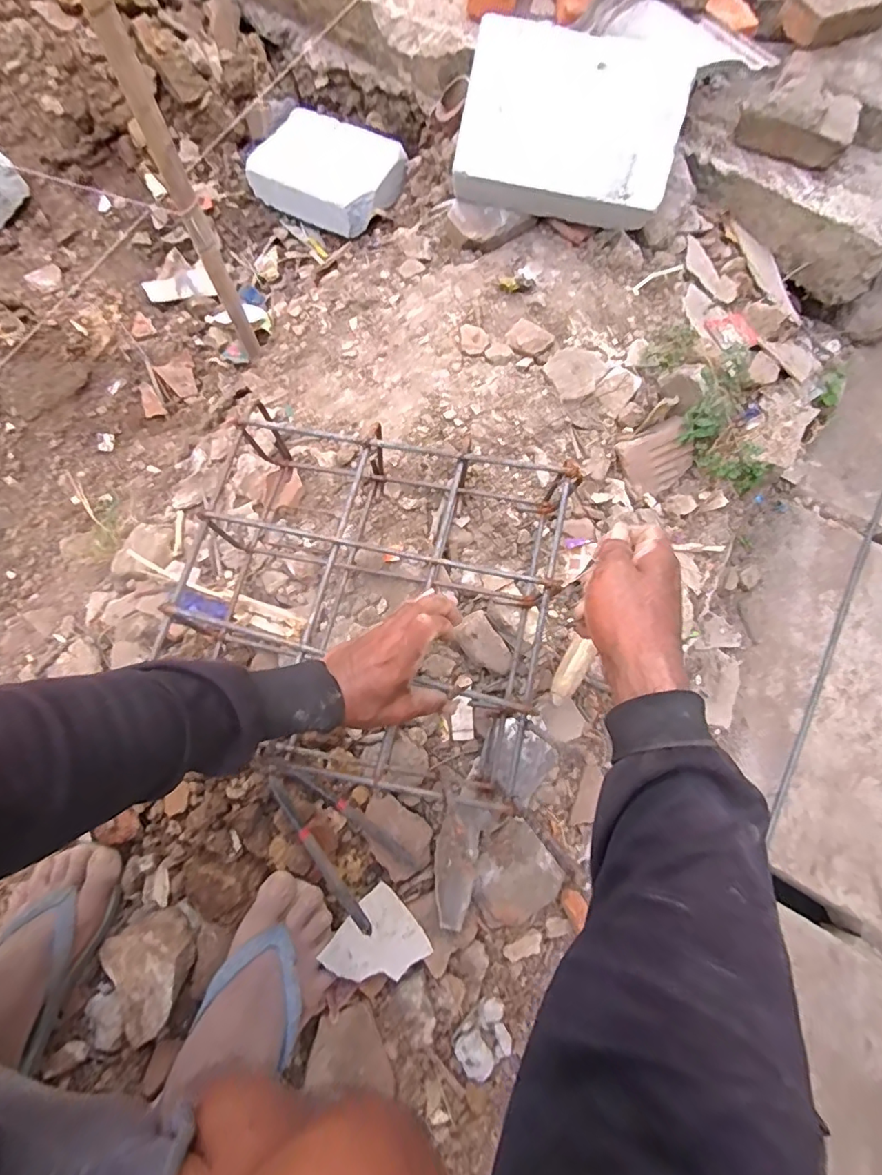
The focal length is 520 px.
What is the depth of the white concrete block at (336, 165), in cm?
107.5
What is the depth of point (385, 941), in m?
0.555
